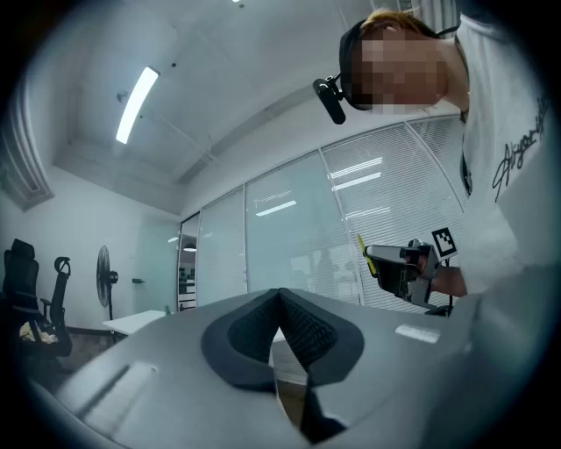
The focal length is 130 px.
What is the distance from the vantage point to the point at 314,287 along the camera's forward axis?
105.8 centimetres

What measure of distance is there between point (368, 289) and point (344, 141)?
1.518 metres

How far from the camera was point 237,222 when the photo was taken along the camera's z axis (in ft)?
5.547

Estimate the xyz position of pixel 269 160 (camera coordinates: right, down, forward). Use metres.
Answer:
(-0.163, -0.883, 1.736)

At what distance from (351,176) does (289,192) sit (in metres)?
0.663

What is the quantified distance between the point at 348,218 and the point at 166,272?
3.195 metres

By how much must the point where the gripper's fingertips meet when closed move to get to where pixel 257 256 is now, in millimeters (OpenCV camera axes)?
(-269, 308, 1295)

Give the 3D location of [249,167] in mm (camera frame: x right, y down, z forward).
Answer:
(-484, -858, 1896)

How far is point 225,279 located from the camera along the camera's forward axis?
1.533 metres

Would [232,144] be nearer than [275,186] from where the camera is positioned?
No

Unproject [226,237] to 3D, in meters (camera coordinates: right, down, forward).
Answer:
(-0.745, 0.189, 1.726)

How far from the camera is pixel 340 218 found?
1.110 meters

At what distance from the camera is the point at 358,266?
942mm

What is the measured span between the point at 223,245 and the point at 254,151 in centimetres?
153.9

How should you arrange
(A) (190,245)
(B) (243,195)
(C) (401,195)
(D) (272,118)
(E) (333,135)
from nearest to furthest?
(C) (401,195) → (E) (333,135) → (B) (243,195) → (D) (272,118) → (A) (190,245)

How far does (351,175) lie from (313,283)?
1070 mm

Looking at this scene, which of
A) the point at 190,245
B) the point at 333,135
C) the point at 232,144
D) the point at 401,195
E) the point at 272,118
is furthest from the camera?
the point at 190,245

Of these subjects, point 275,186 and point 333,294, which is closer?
point 333,294

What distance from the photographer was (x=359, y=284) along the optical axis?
0.898 meters

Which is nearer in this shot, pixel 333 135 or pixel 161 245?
pixel 333 135

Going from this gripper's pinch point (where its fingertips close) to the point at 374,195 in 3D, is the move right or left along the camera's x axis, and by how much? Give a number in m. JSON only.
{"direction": "right", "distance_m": 0.817}

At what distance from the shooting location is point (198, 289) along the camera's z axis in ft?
5.729

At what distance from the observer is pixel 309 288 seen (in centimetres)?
106.9

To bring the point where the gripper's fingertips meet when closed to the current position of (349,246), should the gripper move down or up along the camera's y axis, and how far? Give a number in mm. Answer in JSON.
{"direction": "down", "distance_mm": 141}

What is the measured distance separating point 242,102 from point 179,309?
13.014 ft

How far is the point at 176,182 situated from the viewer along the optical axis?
274.2 cm

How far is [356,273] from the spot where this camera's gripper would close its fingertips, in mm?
1069
